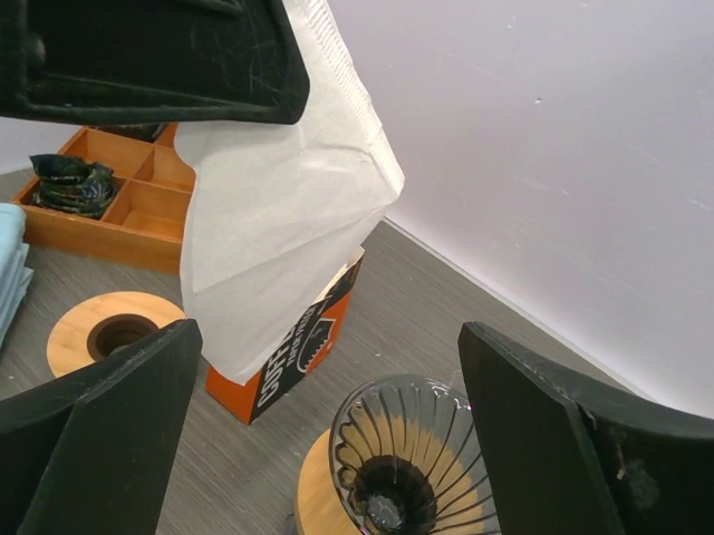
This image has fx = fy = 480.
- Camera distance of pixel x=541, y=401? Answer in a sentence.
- Pixel x=541, y=401 lies at roughly 9.3 centimeters from the camera.
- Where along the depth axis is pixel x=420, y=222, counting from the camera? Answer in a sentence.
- From the look of it, pixel x=420, y=222 is 71.4 centimeters from the camera.
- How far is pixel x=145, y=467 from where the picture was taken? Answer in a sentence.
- Measured from the camera, pixel x=145, y=467 is 10.7 centimeters away.
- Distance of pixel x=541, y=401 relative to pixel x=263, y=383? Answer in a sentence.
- A string stretched from pixel x=263, y=383 to pixel x=541, y=401 would measure 31.8 centimeters.
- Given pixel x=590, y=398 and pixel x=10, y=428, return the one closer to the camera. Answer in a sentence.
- Measured from the camera, the closer of pixel x=590, y=398 and pixel x=10, y=428 is pixel x=10, y=428.
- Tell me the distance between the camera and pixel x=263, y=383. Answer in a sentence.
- In camera coordinates, pixel x=263, y=383 has a depth of 38.4 centimeters.
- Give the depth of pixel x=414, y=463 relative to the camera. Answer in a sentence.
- Looking through the camera, pixel x=414, y=463 is about 31.2 centimeters away.
